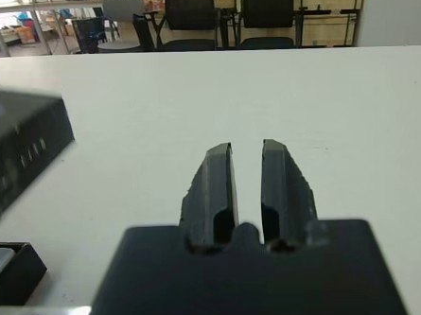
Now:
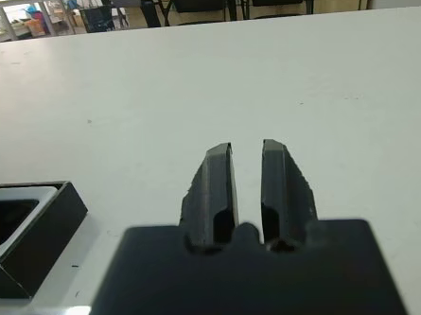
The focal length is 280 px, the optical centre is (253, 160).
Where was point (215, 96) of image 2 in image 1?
[191, 137]
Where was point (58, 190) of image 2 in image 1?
[16, 253]
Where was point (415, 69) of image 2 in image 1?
[386, 117]
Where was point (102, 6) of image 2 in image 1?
[95, 17]
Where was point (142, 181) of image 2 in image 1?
[106, 235]
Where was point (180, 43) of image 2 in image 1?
[164, 73]
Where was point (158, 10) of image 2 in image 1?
[150, 27]
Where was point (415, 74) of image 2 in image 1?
[385, 122]
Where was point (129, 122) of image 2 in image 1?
[102, 163]
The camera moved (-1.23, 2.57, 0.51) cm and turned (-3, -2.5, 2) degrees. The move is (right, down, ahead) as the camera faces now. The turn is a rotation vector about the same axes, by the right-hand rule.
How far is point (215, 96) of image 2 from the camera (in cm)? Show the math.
Match in image 1: (191, 137)
Lens distortion: small
With the camera's turn undone = (191, 137) rotated by (3, 2.5, -2) degrees = (202, 124)
Shift in y = 124 - 96 = 28 px
Pixels from centre = 124 - 160 = -36 px
Depth = (focal length * move down - pixels from centre * move ahead) / shift = (280 * 2.57 - (-36) * 0.51) / 28 = (719.6 - (-18.36)) / 28 = 737.96 / 28 = 26.4 cm
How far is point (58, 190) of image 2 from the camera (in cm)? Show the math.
Match in image 1: (16, 253)
Lens distortion: small
With the camera's turn undone = (16, 253) rotated by (3, 2.5, -2) degrees = (43, 242)
Shift in y = 242 - 190 = 52 px
Pixels from centre = 242 - 160 = 82 px
Depth = (focal length * move down - pixels from centre * move ahead) / shift = (280 * 2.57 - 82 * 0.51) / 52 = (719.6 - 41.82) / 52 = 677.78 / 52 = 13.0 cm
